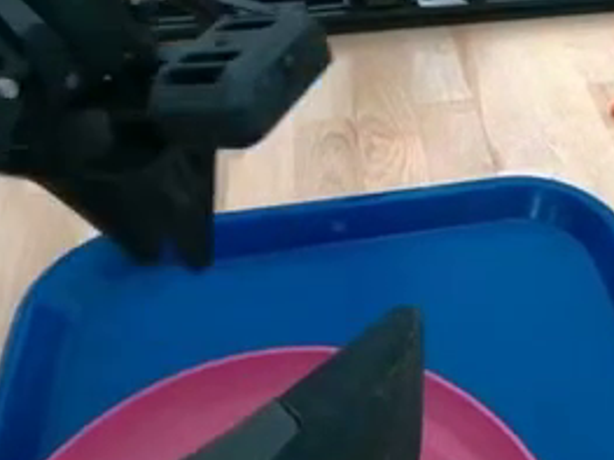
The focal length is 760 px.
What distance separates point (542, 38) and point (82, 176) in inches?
18.52

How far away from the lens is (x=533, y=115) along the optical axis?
55.6cm

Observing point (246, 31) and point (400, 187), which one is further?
point (400, 187)

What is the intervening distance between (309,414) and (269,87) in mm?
166

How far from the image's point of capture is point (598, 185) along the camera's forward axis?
0.491 m

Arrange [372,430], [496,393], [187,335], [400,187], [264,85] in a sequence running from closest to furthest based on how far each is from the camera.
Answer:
[372,430], [264,85], [496,393], [187,335], [400,187]

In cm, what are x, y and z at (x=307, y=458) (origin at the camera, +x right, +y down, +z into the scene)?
(0.0, 1.9, 6.5)

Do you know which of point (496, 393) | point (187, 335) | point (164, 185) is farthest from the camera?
point (187, 335)

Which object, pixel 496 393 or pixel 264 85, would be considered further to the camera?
pixel 496 393

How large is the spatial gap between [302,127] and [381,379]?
50.9cm

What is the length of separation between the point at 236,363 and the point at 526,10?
0.451 meters

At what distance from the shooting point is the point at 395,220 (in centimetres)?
47.6

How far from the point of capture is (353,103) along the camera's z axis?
23.43 inches

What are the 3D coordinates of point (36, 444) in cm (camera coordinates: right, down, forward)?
(-13.0, 10.6, 40.9)

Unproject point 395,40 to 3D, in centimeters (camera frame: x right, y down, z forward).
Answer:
(7.8, -16.5, 65.5)

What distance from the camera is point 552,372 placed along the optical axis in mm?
390

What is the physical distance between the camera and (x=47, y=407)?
42.5 cm

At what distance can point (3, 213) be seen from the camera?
54.8 centimetres

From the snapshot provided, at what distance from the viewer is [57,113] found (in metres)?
0.258

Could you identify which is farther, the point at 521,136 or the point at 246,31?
the point at 521,136

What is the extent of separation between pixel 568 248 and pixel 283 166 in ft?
0.691

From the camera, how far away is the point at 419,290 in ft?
1.461

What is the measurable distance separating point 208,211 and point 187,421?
12.0 centimetres
